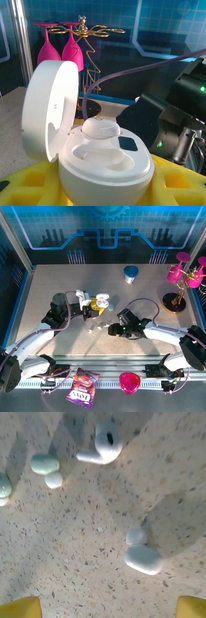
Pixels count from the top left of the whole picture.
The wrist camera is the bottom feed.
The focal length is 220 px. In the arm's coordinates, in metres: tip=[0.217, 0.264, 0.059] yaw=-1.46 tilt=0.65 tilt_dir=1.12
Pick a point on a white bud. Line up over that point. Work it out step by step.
White bud: pixel (143, 557)
Going straight down, the gripper lands at: (151, 573)
Gap right in the picture ~ 0.001 m
Gap up in the picture ~ 0.014 m
Picture right, in the arm's axes = (cos(yaw), sin(yaw)) = (cos(-1.46), sin(-1.46)) = (0.111, -0.994)
Picture up, in the arm's axes = (-sin(yaw), cos(yaw)) = (0.994, 0.111)
Move = gap right * picture right + gap up * picture up = 0.001 * (0.111, -0.994) + 0.014 * (0.994, 0.111) = (0.014, 0.001) m
Target = tip + move = (0.217, 0.264) + (0.014, 0.001) = (0.231, 0.265) m
Length of the move = sqrt(0.014**2 + 0.001**2) = 0.014 m
Already lined up (within 0.02 m)? 0.014 < 0.02, so yes
